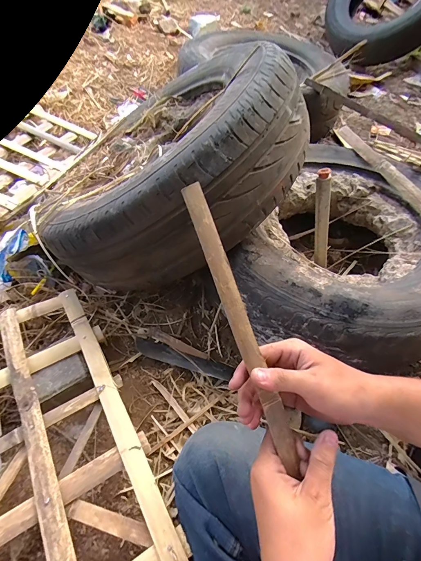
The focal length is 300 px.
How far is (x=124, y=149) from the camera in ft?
2.20

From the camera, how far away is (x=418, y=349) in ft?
1.58

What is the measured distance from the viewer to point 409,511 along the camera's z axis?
0.36 metres

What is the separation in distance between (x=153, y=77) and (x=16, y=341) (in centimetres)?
129.4

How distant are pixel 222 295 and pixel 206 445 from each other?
0.24 metres

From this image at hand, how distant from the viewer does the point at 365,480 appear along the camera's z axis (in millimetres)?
380

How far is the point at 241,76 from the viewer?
0.48 metres

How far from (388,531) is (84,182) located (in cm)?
77.2

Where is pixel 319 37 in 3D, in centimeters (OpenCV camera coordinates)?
(69.5, -154.9, 192.3)

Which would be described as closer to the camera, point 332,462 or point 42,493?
point 332,462

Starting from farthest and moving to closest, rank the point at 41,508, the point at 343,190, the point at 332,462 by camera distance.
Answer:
the point at 343,190 > the point at 41,508 > the point at 332,462

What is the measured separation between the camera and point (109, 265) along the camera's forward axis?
0.51 m

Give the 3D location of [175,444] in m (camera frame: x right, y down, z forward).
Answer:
(-0.060, 0.281, 0.515)

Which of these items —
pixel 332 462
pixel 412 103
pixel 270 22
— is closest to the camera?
pixel 332 462

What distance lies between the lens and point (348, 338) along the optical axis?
456 mm

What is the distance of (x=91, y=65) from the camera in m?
1.29

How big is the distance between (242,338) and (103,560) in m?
0.42

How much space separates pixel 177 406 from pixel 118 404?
0.12 metres

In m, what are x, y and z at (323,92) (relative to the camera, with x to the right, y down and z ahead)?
(0.356, -0.595, 0.954)

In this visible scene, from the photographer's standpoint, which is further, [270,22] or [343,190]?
[270,22]

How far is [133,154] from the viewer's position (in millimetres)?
650

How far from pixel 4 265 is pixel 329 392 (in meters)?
0.72

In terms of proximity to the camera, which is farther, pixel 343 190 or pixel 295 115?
pixel 343 190
